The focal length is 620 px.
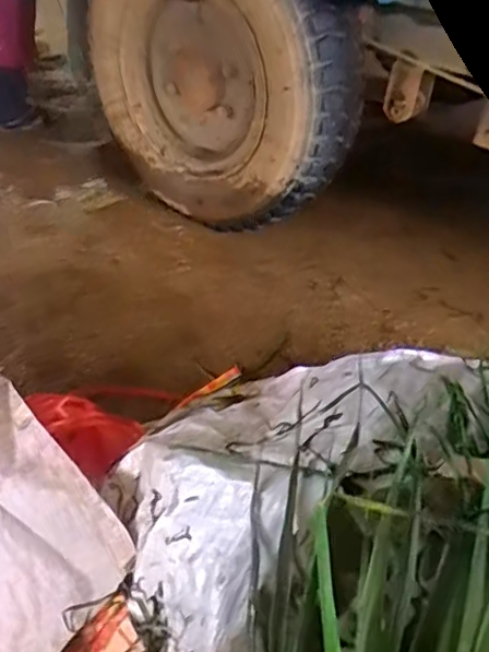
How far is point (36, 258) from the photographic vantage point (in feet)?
4.34

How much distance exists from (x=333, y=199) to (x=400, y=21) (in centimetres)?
43.4

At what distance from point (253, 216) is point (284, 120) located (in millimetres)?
232

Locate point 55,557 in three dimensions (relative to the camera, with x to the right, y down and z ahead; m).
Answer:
(-0.214, 0.260, 0.713)

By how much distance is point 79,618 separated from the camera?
654 mm

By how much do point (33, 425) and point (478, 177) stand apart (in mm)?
1274

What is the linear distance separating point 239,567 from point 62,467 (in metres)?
0.34

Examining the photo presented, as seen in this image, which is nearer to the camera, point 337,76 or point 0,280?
point 337,76

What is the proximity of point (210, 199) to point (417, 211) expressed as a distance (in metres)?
0.56

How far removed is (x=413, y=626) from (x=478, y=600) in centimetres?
4.5

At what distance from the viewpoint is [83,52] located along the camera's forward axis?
1.46 meters

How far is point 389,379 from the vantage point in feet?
2.54

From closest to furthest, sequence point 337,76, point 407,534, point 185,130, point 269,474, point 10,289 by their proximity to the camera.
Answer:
point 407,534, point 269,474, point 337,76, point 10,289, point 185,130

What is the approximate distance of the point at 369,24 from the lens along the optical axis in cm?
119.9

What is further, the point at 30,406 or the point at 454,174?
the point at 454,174

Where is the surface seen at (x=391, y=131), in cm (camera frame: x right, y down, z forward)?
(36.8, -48.8, 155.0)

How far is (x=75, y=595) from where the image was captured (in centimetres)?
67.2

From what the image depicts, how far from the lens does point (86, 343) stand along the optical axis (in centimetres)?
113.8

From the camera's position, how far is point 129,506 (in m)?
0.78

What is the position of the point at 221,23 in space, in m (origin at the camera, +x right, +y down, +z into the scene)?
(-0.048, -0.614, 1.235)

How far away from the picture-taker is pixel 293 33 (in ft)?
3.62

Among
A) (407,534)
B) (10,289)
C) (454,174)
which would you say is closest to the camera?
(407,534)

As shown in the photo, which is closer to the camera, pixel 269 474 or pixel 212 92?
pixel 269 474
